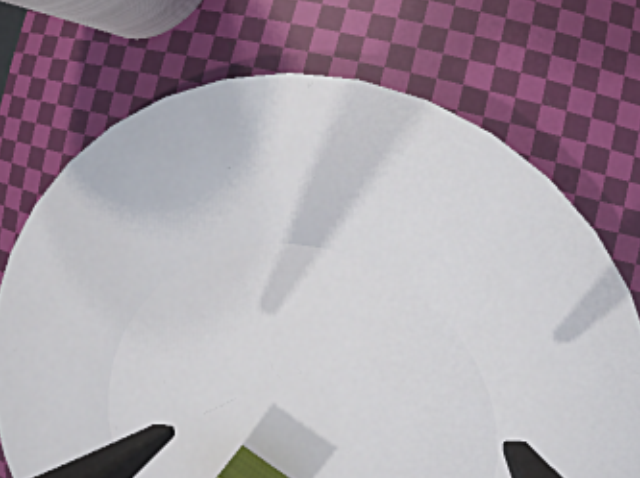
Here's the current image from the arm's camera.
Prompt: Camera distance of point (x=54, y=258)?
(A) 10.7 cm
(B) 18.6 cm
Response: (B) 18.6 cm

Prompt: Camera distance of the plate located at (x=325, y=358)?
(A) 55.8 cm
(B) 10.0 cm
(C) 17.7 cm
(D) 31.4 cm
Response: (C) 17.7 cm

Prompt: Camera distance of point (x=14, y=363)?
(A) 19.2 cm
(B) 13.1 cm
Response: (A) 19.2 cm

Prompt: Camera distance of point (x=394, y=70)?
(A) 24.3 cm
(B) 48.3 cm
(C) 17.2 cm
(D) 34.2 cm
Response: (C) 17.2 cm

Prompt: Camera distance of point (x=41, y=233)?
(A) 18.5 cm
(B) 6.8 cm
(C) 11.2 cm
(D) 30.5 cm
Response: (A) 18.5 cm

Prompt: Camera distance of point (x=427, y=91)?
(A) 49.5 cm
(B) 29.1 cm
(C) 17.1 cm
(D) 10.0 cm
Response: (C) 17.1 cm

